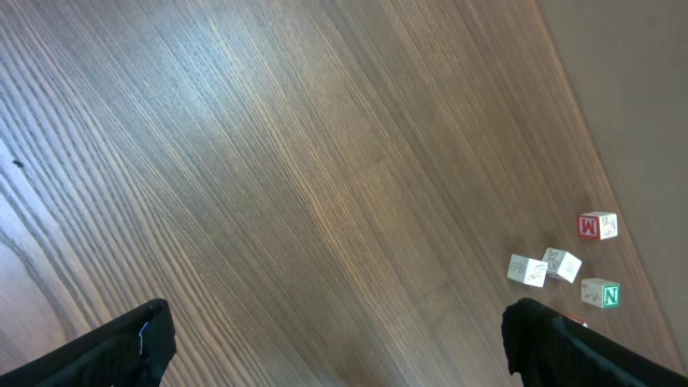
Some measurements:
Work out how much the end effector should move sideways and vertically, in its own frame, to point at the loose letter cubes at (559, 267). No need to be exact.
Right 10 in, down 8 in.
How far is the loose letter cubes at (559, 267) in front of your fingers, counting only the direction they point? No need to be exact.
11 in.
